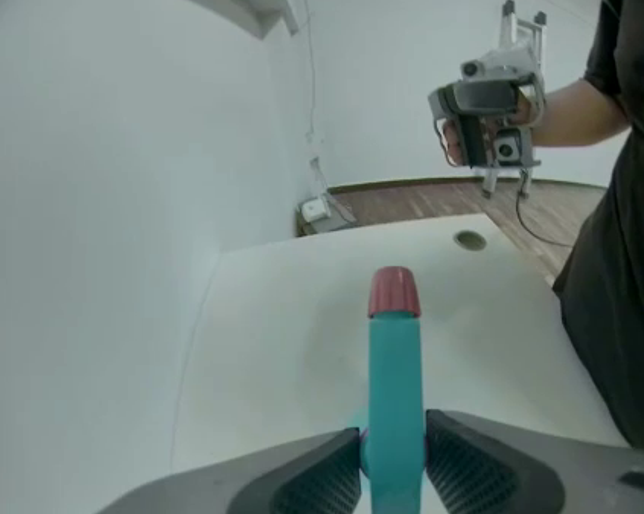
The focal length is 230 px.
How far is the white table @ (279, 356) from me, looking through this camera, in mm? Roughly is fine. around 302 mm
Depth reading at the surface at (521, 254), in mm? Roughly is fine. around 340 mm
Farther one, the surface at (218, 237) or the surface at (430, 228)? the surface at (218, 237)
Compute the depth of the surface at (401, 149) in camera coordinates. Report lengths in mm. Roughly is fine. around 2051 mm
i need the depth for the surface at (407, 101)
Report lengths in mm. Roughly is fine. around 1793 mm
Is the surface at (472, 186) more distant from the camera than 1700 mm? True or false? true
